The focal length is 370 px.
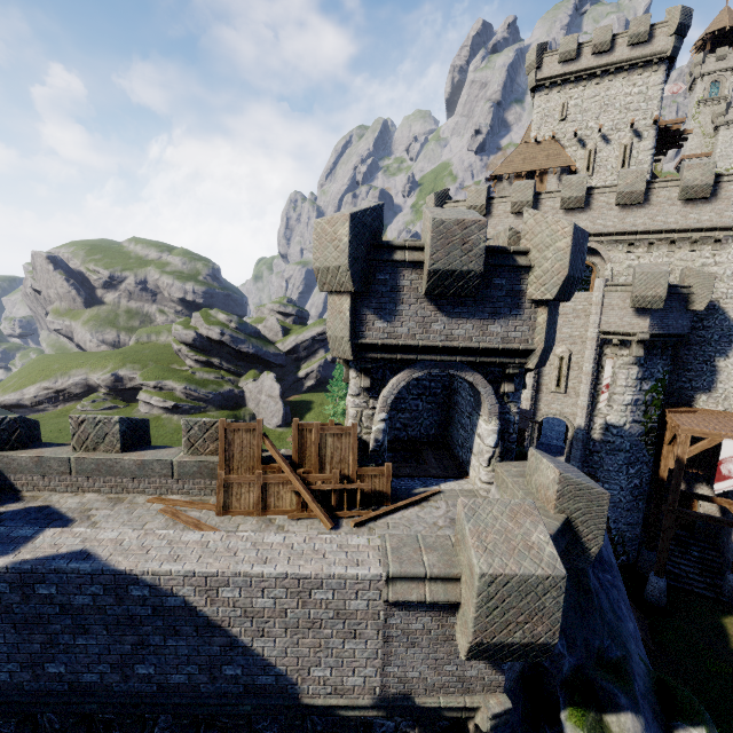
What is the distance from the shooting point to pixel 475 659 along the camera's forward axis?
231 inches

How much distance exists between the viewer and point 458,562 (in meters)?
6.25

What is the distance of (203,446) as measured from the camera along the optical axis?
397 inches

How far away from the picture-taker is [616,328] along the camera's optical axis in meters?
19.8

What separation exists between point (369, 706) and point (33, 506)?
918 centimetres

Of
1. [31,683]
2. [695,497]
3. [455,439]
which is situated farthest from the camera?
[695,497]

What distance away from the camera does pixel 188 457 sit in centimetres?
997

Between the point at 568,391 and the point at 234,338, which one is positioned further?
the point at 234,338

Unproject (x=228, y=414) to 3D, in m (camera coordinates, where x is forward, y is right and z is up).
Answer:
(57.38, -21.61, -7.44)

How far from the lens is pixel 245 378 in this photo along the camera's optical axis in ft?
206

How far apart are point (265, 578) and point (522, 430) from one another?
10538 millimetres

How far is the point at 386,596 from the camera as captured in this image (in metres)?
6.00

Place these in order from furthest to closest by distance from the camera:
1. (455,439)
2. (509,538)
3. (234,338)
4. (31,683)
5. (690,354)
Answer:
(234,338) > (690,354) > (455,439) > (31,683) > (509,538)

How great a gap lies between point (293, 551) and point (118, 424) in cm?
669

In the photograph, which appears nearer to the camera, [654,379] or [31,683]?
[31,683]

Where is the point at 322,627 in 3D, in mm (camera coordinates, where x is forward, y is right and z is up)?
(6152, -740, -4374)

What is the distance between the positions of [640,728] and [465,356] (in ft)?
28.6

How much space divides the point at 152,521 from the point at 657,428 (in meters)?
25.7

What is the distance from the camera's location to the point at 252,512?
922 centimetres

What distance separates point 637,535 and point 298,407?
1947 inches

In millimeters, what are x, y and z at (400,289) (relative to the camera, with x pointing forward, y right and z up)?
(9383, 865, 1979)

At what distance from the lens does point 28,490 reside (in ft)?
32.4

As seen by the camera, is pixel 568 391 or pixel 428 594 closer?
pixel 428 594
